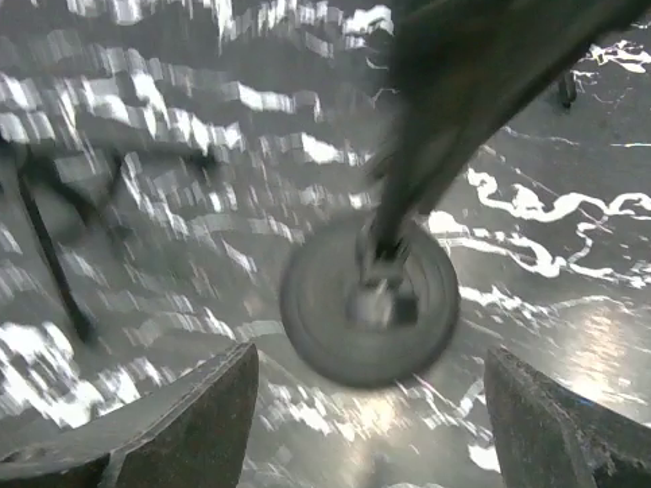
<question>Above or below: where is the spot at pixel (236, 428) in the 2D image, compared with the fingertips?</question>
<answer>Below.</answer>
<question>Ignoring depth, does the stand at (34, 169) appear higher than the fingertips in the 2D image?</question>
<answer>Yes.</answer>
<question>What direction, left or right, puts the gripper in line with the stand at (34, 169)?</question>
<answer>Left.</answer>
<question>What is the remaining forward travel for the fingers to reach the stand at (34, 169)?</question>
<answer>0.181 m.</answer>
